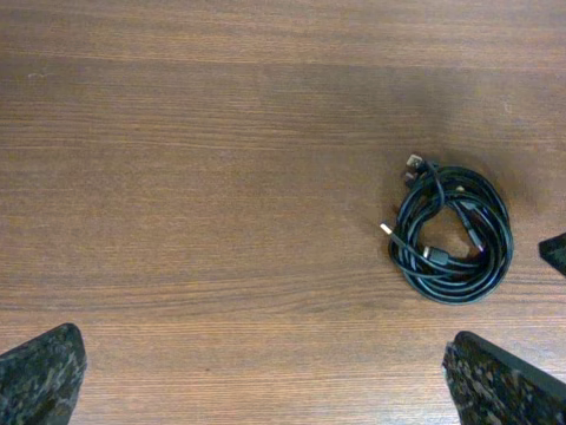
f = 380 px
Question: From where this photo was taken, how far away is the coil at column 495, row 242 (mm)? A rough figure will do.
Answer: The camera is 396 mm from the coil at column 495, row 242.

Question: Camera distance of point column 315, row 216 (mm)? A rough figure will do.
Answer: It's 400 mm away.

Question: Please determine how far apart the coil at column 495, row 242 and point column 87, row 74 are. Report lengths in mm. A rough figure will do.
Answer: Roughly 469 mm.

